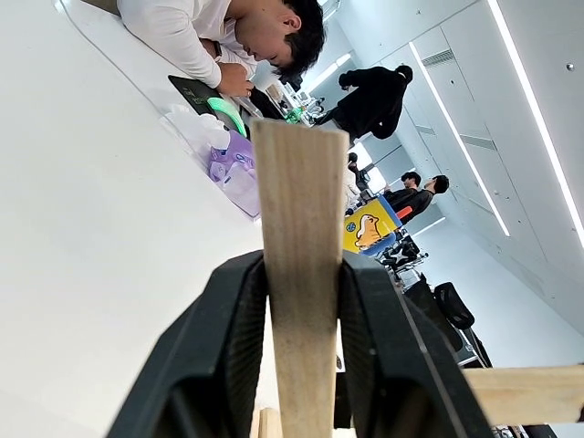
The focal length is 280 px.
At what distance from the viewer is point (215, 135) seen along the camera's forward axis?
471 mm

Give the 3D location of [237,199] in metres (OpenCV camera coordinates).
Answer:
(-0.102, -0.067, 0.468)

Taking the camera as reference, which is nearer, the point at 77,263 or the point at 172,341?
the point at 172,341

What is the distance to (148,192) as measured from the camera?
1.117 feet

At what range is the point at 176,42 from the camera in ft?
1.876

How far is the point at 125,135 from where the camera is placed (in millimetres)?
369

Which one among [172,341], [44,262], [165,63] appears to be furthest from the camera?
[165,63]

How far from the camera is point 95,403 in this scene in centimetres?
17.7

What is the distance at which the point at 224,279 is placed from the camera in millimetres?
75

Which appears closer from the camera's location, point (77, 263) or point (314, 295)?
point (314, 295)

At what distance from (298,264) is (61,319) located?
7.87 inches

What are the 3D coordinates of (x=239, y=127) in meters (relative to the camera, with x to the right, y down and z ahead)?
(-0.150, -0.288, 0.715)

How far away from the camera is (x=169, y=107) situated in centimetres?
50.8

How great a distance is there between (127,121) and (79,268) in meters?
0.263

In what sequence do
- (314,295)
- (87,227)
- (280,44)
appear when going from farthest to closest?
(280,44) → (87,227) → (314,295)

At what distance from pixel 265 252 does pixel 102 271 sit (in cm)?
21.8

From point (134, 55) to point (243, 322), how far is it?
2.147ft

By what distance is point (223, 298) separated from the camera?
67 mm

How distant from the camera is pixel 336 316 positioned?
0.090 meters

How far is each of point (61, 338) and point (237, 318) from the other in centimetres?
19.3

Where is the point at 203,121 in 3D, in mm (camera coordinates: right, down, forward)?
(-159, -196, 464)

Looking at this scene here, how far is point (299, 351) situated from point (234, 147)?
450 millimetres
